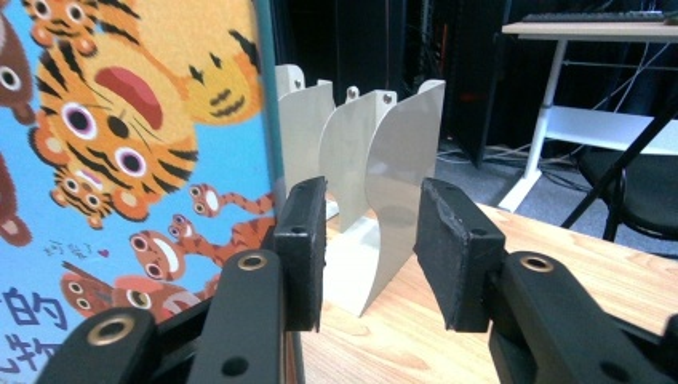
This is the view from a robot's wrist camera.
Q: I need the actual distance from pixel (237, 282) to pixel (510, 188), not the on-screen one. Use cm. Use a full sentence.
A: In the real scene, pixel (237, 282) and pixel (510, 188) are separated by 182.9 centimetres, point to point.
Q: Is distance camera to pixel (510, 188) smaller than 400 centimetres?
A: yes
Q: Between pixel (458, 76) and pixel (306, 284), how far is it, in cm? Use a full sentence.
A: Pixel (306, 284) and pixel (458, 76) sit about 206.1 centimetres from each other.
